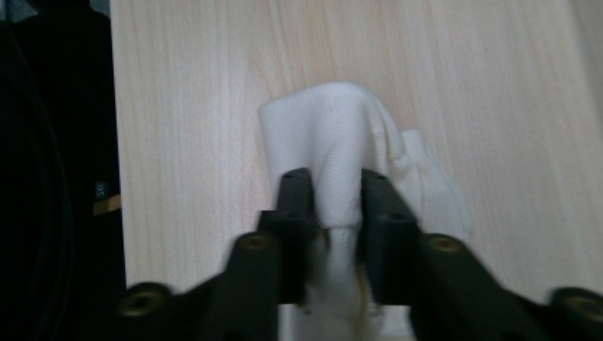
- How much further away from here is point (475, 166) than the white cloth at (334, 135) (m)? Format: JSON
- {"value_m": 0.039}
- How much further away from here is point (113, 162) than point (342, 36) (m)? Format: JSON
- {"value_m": 0.108}
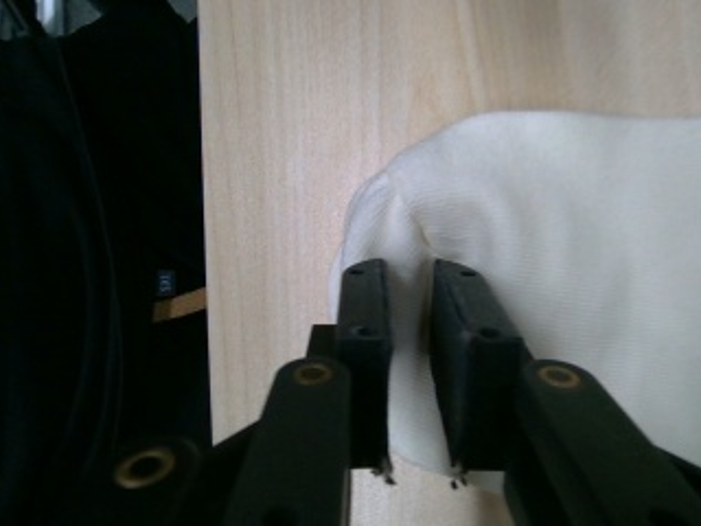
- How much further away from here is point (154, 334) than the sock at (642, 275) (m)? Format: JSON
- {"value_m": 0.146}
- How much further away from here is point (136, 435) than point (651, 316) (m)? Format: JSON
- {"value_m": 0.138}
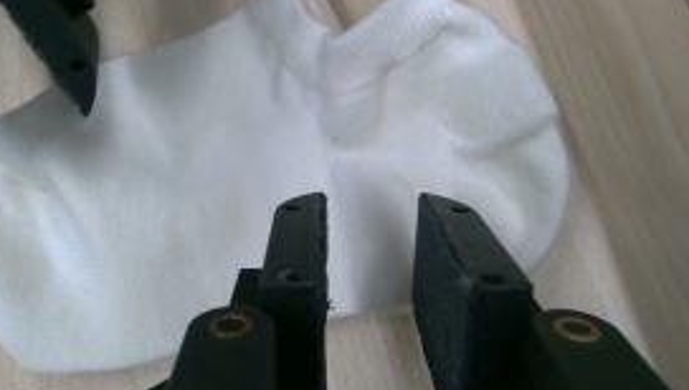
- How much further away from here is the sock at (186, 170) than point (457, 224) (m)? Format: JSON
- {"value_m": 0.065}
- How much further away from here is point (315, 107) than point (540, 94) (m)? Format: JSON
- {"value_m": 0.020}
